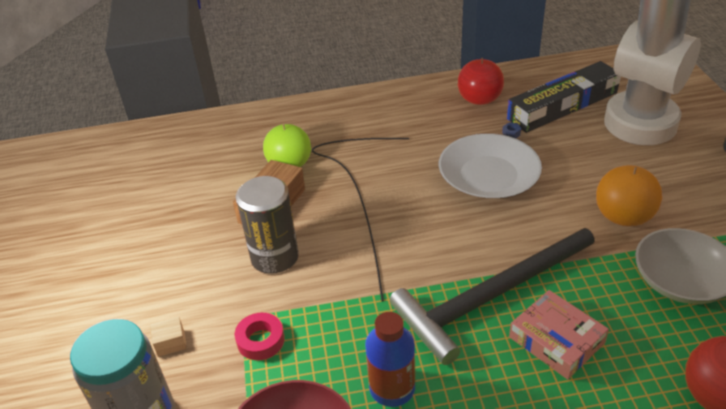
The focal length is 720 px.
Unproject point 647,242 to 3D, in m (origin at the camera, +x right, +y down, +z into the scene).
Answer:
(0.368, 0.049, 0.935)

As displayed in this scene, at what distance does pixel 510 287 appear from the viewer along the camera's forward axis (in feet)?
2.98

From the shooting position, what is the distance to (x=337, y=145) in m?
1.17

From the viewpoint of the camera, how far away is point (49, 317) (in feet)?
3.06

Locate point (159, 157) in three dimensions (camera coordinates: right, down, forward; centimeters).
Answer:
(-33.0, -7.5, 117.1)

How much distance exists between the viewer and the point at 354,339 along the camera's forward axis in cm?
87.8

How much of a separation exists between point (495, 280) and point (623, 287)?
0.541 ft

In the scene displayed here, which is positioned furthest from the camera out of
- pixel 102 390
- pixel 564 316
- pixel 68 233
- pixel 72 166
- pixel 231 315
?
pixel 72 166

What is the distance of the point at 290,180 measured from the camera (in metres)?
1.04

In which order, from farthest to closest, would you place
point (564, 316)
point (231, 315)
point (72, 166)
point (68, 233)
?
1. point (72, 166)
2. point (68, 233)
3. point (231, 315)
4. point (564, 316)

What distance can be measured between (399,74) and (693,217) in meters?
1.71

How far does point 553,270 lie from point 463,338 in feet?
0.54

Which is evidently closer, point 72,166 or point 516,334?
point 516,334

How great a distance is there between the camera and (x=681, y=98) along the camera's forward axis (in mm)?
1210

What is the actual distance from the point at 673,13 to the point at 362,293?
56.4cm

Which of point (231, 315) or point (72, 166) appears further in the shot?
point (72, 166)

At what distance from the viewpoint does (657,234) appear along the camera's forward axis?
36.95 inches

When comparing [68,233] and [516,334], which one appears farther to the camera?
[68,233]

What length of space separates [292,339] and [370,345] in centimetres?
15.4

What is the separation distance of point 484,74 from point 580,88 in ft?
0.51

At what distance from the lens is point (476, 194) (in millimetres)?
1029

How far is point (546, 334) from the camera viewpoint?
0.83 metres

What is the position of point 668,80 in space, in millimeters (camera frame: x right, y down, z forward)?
(439, -178, 1040)
